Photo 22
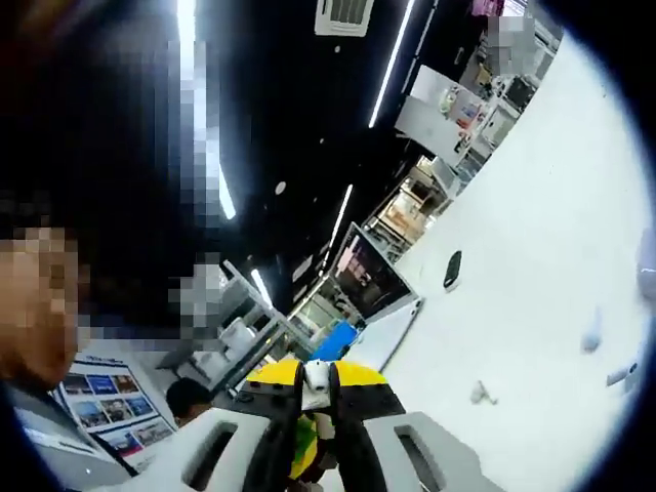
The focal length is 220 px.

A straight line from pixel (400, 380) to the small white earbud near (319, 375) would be 0.27 m long.
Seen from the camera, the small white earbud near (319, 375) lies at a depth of 0.11 m.
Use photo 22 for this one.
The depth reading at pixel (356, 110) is 3.02 m.
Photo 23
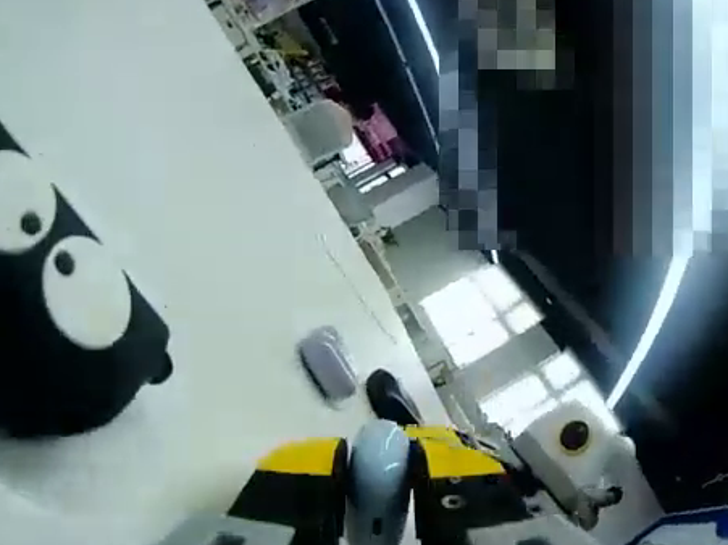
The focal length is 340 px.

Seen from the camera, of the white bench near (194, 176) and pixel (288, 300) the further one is pixel (288, 300).
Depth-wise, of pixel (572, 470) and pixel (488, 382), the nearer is pixel (572, 470).
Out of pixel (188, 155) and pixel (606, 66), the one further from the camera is pixel (606, 66).
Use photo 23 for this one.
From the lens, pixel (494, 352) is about 4.58 m away.
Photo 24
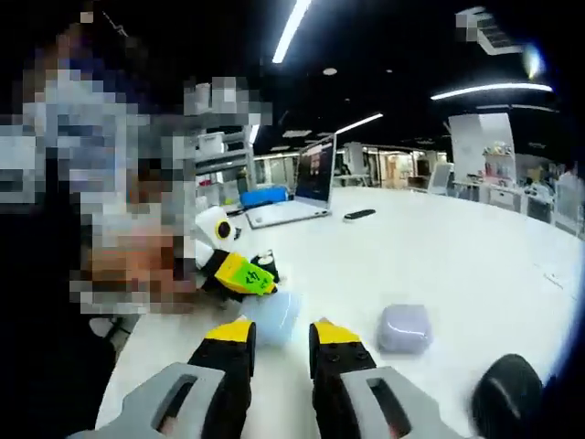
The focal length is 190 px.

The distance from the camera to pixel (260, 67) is 2.17 m.
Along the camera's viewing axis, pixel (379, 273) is 0.24 m out.
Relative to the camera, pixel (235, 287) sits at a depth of 0.15 m.
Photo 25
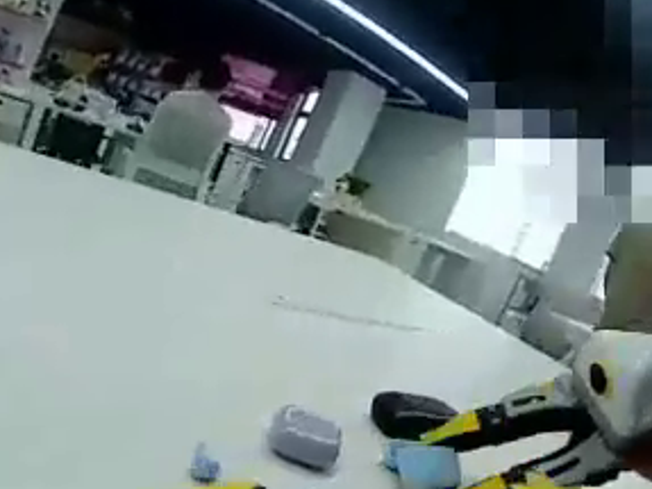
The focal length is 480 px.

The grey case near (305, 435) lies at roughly 0.29 m from the camera.
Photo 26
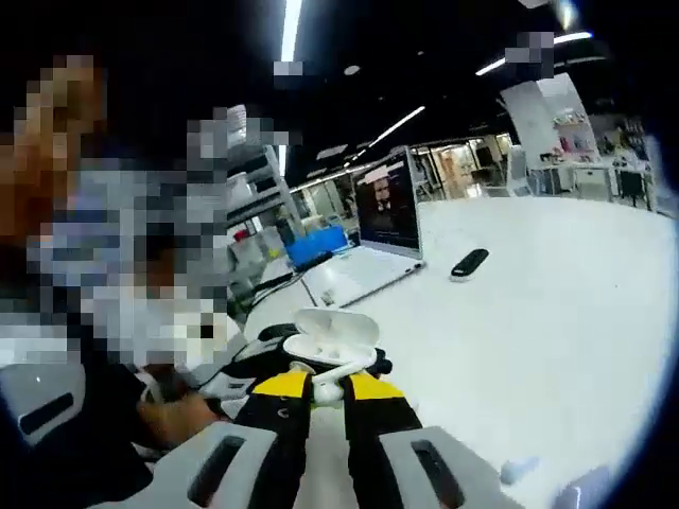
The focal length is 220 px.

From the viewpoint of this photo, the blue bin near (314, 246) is 0.98 m away.
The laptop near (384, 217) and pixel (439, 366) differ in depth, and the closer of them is pixel (439, 366).
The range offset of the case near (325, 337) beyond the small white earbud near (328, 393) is 0.05 m.
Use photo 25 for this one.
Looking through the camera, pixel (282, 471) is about 0.28 m away.
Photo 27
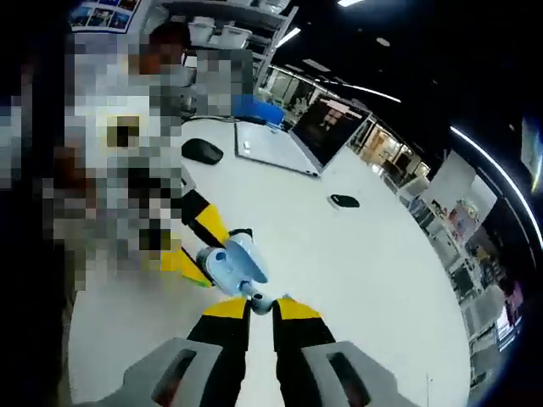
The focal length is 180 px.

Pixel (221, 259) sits 0.13 m from the camera.
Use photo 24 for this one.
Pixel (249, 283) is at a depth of 0.14 m.
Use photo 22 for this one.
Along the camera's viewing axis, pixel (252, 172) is 2.53 m out.
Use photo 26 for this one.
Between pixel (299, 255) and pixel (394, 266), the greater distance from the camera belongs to pixel (299, 255).
